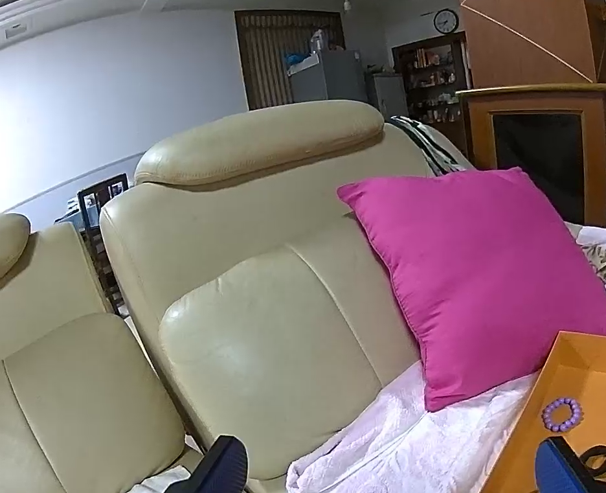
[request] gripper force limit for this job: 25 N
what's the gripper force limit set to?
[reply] 25 N
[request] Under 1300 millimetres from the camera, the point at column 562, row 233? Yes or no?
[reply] yes
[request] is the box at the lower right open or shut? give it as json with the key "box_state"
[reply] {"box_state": "open"}
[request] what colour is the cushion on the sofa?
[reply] bright pink
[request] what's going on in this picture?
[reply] a cream leather sofa with a pink cushion and a white cloth on it, next to an orange box holding a beaded bracelet, with a cabinet, shelves and a wall clock in the background.
